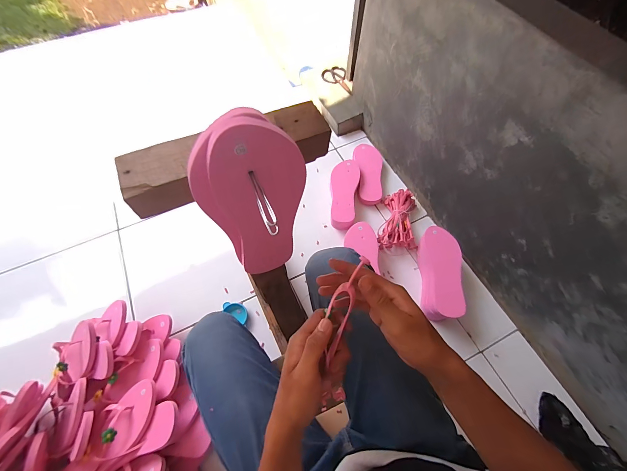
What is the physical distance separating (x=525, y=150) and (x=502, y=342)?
1.539 feet

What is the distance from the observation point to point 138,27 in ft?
6.278

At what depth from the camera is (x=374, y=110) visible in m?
0.949

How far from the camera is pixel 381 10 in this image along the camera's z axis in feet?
2.441

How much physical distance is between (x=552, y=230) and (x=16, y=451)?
1.072 meters

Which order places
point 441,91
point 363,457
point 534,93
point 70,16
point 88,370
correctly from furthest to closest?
point 70,16
point 441,91
point 88,370
point 534,93
point 363,457

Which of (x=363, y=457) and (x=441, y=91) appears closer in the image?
(x=363, y=457)

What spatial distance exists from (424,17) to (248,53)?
1.281 metres

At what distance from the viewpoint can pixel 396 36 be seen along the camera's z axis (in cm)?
73.4

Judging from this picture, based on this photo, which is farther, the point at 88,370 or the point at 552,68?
the point at 88,370

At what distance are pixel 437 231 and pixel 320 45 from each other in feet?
3.807

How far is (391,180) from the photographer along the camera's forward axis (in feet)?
3.131

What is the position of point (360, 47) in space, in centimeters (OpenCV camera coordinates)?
(15.3, -61.3, 88.6)

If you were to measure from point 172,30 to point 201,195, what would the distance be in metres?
2.256

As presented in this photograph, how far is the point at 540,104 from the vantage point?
0.489 meters

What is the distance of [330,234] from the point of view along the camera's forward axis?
858 millimetres

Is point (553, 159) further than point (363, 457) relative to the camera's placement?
Yes

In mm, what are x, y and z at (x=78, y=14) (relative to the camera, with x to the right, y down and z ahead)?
(-1614, -1521, 1875)

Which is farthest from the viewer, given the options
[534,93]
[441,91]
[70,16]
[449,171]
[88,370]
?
[70,16]

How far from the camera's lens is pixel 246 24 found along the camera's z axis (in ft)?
5.338

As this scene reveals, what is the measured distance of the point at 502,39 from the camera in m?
0.503

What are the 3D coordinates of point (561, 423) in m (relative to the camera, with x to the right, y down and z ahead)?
(0.537, 0.405, 0.594)

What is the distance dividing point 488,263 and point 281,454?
698mm
